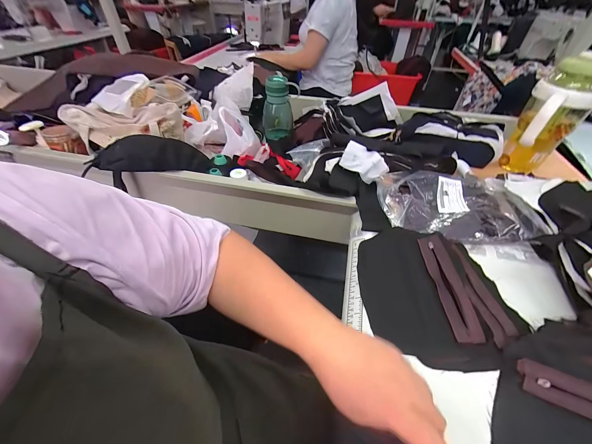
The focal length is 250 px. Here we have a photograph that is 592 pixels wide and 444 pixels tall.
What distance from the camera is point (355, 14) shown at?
1128 millimetres

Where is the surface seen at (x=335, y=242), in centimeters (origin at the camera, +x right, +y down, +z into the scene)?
(9.9, 5.1, 62.7)

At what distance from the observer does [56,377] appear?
12.6cm

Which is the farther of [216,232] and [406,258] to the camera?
[406,258]

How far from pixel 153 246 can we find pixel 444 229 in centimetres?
45.8

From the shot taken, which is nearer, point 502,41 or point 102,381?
point 102,381

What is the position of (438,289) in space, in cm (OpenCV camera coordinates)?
(21.5, 10.3, 37.7)

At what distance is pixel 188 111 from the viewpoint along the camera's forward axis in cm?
78.5

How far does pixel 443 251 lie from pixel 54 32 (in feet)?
7.993

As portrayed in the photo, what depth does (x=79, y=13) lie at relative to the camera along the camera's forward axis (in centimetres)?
161.4

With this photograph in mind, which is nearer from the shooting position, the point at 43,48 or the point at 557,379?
the point at 557,379

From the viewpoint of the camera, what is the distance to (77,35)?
1526 mm

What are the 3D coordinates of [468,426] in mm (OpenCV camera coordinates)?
(187, 222, 271)

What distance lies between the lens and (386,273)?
0.416m

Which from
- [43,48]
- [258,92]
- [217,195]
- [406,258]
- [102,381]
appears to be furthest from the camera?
[43,48]

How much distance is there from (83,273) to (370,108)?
750 millimetres

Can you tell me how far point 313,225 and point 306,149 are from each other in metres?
0.193

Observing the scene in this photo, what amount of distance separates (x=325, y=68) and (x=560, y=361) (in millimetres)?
1331

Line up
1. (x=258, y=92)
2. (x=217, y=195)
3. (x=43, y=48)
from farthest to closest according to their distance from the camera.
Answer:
(x=43, y=48) → (x=258, y=92) → (x=217, y=195)

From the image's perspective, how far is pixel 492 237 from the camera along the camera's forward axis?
438mm

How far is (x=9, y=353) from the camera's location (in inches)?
5.25

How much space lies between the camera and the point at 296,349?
0.262 meters

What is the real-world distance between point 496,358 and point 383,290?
154 millimetres
